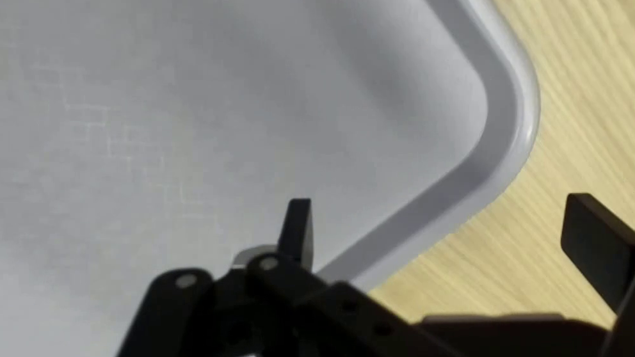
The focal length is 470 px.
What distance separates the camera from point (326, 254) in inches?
10.16

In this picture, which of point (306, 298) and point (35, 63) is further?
point (35, 63)

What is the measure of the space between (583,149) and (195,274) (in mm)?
216

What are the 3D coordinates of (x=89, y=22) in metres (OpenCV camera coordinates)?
(-0.095, -0.066, 0.203)

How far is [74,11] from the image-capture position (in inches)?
7.93

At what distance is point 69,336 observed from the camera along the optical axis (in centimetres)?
27.3

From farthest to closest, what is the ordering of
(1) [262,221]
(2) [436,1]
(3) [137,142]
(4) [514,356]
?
(1) [262,221] > (3) [137,142] > (2) [436,1] > (4) [514,356]

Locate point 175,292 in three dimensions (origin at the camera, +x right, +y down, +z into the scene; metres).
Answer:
(-0.031, 0.025, 0.107)

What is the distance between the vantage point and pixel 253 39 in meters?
0.209

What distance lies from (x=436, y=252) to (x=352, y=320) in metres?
0.186

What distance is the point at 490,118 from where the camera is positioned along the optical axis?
22.8 centimetres

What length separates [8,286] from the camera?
0.844 ft

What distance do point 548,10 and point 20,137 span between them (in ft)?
0.817

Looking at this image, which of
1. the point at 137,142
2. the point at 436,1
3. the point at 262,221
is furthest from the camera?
the point at 262,221

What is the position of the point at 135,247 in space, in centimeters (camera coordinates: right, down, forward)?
(-9.4, 3.6, 25.0)

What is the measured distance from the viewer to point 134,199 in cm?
23.9

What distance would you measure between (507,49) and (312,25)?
0.088 metres

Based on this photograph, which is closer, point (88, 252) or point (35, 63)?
point (35, 63)

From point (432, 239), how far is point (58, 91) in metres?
0.189

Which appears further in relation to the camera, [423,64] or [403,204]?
[403,204]

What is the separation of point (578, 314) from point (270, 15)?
26.0 cm

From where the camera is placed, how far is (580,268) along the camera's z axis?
0.147m

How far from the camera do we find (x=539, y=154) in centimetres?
24.1
